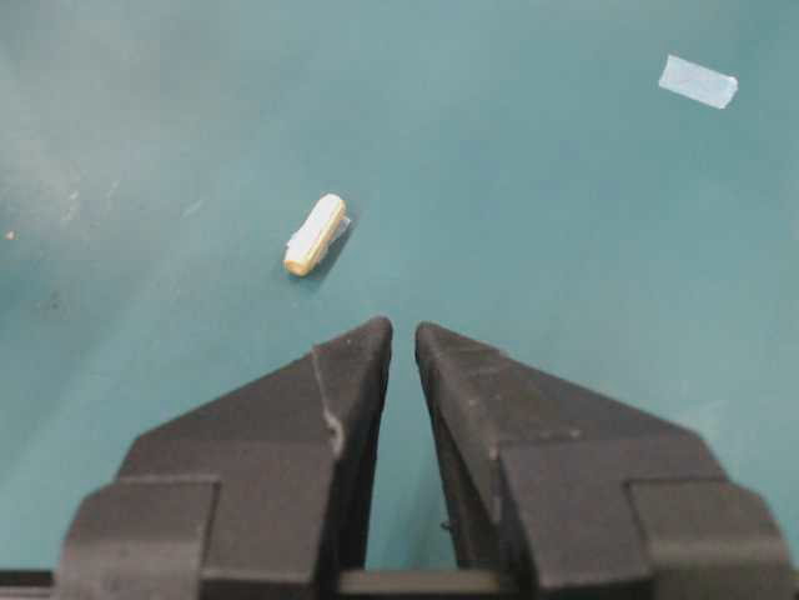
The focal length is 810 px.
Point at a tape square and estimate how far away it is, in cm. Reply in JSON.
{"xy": [697, 80], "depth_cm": 27.5}
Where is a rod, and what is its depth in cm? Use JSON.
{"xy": [316, 235], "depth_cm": 20.6}
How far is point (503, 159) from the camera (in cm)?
23.9
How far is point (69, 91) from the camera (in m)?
0.220
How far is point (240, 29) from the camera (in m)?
0.243
